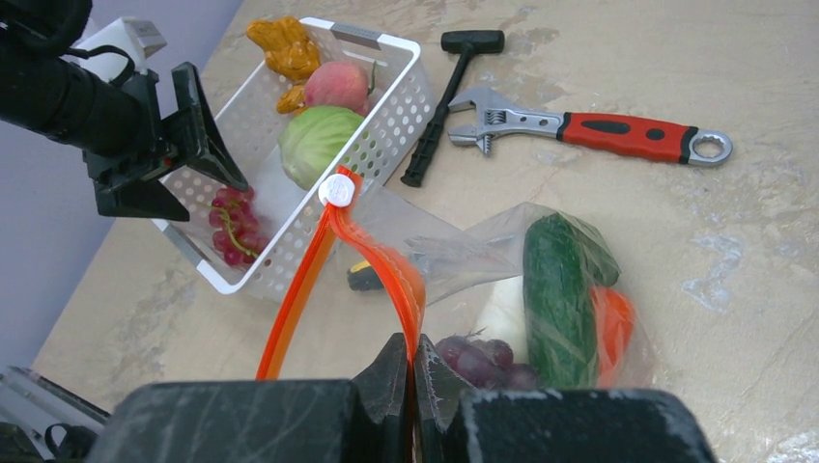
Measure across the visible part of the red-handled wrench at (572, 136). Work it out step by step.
Actual size ~ 20.8 cm
Opposite edges: (478, 119), (716, 164)
Apparent size = sqrt((716 - 478)**2 + (164 - 119)**2) = 242 px
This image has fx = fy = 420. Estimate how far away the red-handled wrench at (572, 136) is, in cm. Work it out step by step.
Distance = focal length * actual size / apparent size = 420 * 20.8 / 242 = 36.1 cm
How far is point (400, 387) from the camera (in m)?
0.089
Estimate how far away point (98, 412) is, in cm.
48.2
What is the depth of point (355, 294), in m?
0.411
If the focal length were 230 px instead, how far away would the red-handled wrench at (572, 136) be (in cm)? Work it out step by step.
Distance = focal length * actual size / apparent size = 230 * 20.8 / 242 = 19.8 cm
